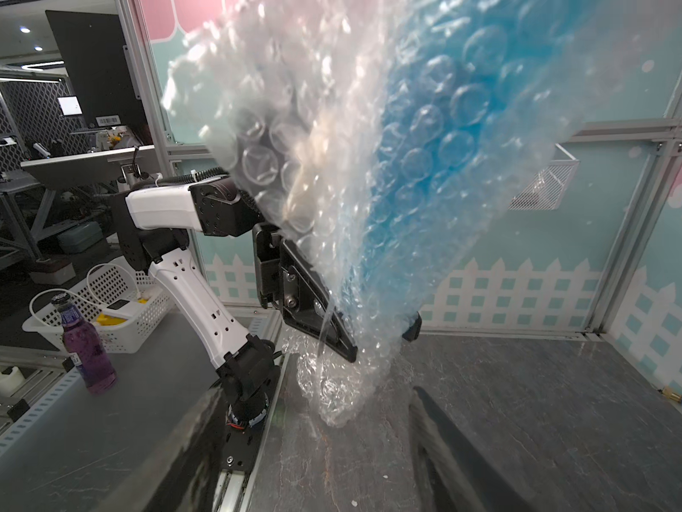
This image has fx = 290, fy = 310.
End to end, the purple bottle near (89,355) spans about 8.3 inches.
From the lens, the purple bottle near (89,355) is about 22.8 inches away.
